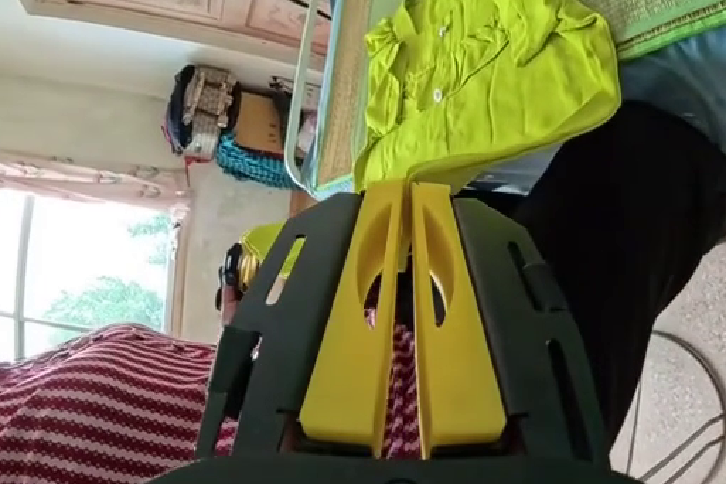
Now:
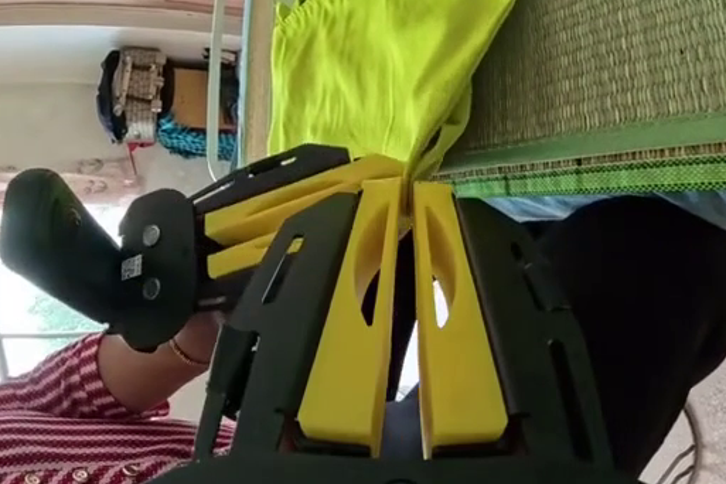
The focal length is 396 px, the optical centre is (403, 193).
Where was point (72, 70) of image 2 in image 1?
[143, 80]
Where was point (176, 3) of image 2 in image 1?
[254, 30]
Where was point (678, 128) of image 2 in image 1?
[660, 18]
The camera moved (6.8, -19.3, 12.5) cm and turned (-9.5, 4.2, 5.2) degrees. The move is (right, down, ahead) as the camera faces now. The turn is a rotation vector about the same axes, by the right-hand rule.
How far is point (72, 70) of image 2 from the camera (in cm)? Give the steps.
Same point in image 1: (143, 80)
Lens distortion: too large to triangulate
Depth ≈ 199.0 cm
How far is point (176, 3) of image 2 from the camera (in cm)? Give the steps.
Same point in image 1: (254, 30)
Lens distortion: too large to triangulate
Depth ≈ 168.6 cm
